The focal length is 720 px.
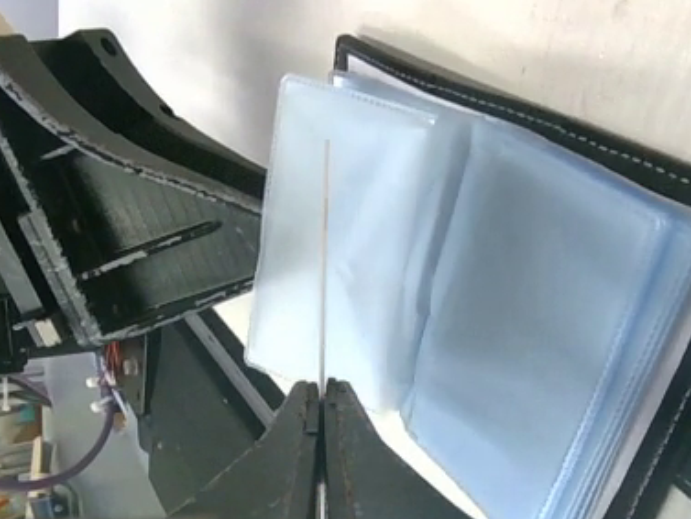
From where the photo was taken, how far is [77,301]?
228 millimetres

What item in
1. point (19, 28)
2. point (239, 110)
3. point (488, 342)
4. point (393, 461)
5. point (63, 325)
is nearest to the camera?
point (393, 461)

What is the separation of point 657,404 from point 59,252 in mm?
176

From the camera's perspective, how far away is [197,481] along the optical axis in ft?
1.306

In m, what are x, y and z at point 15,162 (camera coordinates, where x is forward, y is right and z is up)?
(0.218, -0.101, 0.030)

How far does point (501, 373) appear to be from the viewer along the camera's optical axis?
186 mm

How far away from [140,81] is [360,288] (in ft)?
0.413

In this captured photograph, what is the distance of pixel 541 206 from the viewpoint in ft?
0.560

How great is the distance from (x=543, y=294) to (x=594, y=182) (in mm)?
29

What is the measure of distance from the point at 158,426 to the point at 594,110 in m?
0.364

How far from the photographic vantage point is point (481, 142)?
0.185 m

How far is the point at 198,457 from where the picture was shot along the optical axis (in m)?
0.393

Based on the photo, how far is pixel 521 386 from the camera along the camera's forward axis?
0.181 metres

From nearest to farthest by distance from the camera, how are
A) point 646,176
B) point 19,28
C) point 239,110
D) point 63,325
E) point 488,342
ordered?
point 646,176, point 488,342, point 63,325, point 239,110, point 19,28

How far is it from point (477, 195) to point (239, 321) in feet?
0.617

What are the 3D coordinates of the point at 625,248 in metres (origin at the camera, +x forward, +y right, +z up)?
(0.154, 0.060, 0.002)

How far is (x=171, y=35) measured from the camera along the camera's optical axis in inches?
15.81

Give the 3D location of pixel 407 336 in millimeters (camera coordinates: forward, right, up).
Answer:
(208, 18, -23)

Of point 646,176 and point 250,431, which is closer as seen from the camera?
point 646,176

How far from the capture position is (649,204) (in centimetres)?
15.0

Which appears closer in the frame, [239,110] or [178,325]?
[239,110]

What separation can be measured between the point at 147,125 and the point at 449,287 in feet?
0.410

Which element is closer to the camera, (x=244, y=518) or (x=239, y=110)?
(x=244, y=518)
